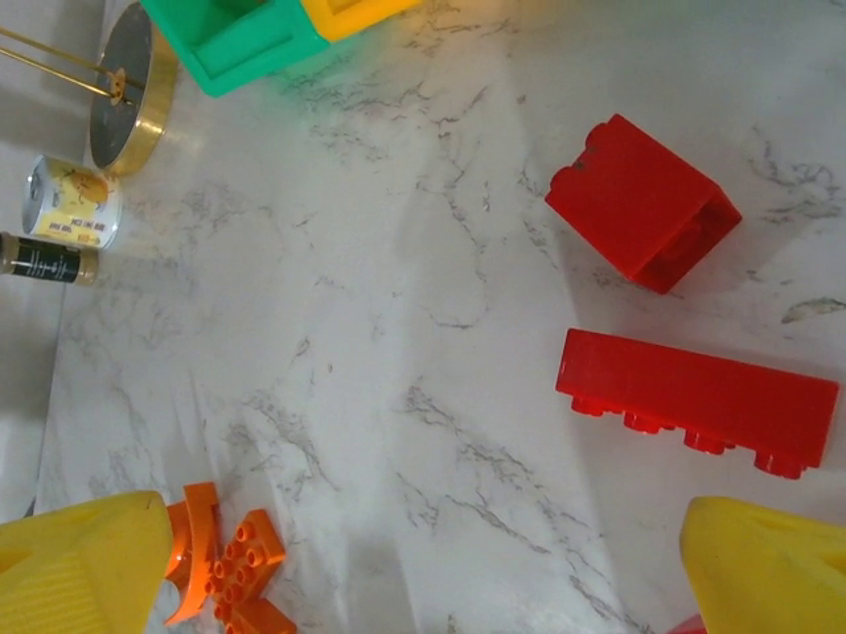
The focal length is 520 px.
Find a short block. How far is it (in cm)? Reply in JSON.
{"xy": [645, 198], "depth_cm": 14.0}
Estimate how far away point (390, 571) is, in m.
0.23
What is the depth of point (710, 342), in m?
0.15
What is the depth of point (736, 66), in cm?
15.7
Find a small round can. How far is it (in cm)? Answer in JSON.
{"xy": [73, 205], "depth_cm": 46.3}
